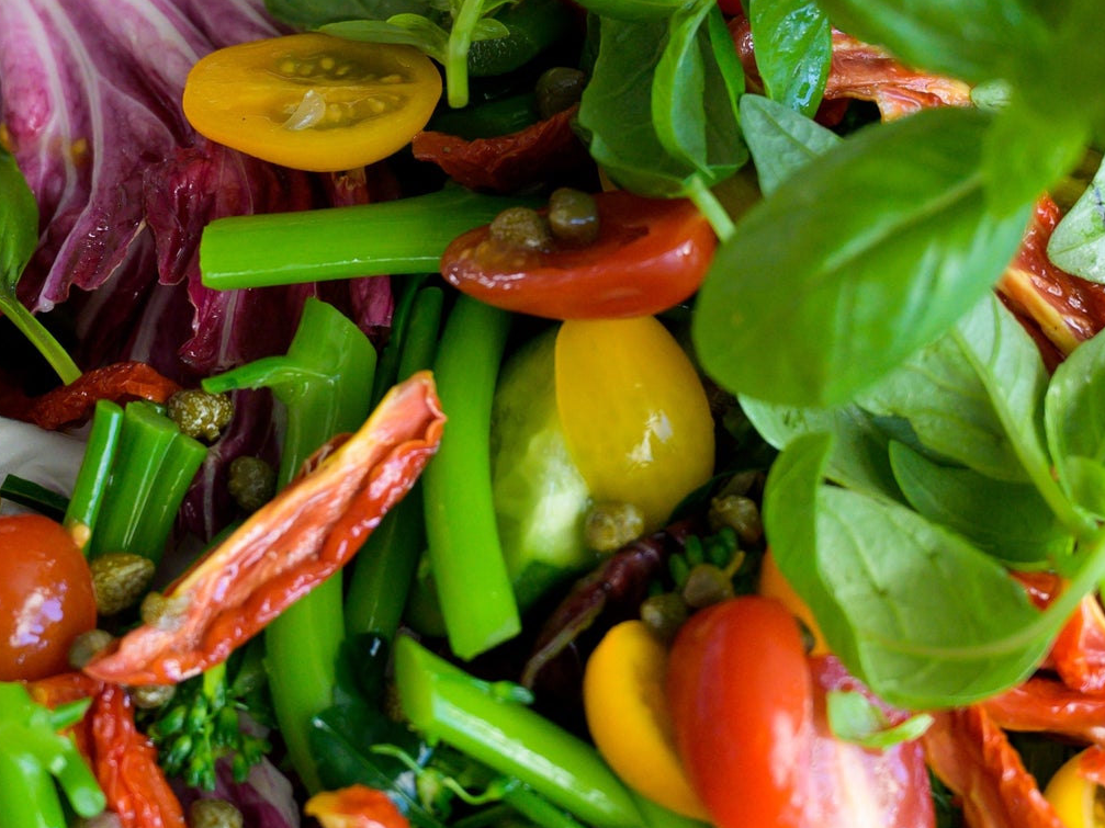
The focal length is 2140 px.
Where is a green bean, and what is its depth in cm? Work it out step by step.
Location: (470, 485)
Endpoints: (463, 298), (470, 659)
Span in pixels = √((470 − 463)² + (659 − 298)²) = 361 px
Real span ≈ 4.4 cm
Distance from the camera = focal length × real span ÷ span in pixels = 2140 × 4.4 ÷ 361 = 26.1 cm
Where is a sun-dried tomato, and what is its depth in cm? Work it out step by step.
Location: (284, 545)
Endpoints: (106, 681), (440, 409)
Span in pixels = √((440 − 106)² + (681 − 409)²) = 431 px
Real span ≈ 5.2 cm
Distance from the camera = focal length × real span ÷ span in pixels = 2140 × 5.2 ÷ 431 = 25.8 cm
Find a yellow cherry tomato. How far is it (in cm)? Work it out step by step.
Location: (314, 99)
Endpoints: (184, 101), (438, 99)
Span in pixels = √((438 − 184)² + (101 − 99)²) = 254 px
Real span ≈ 3.4 cm
Distance from the camera = focal length × real span ÷ span in pixels = 2140 × 3.4 ÷ 254 = 28.6 cm
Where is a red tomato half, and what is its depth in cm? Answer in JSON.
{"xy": [744, 719], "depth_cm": 24.0}
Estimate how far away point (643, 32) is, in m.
0.261
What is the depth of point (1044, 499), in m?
0.254
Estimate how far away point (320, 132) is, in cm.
27.7
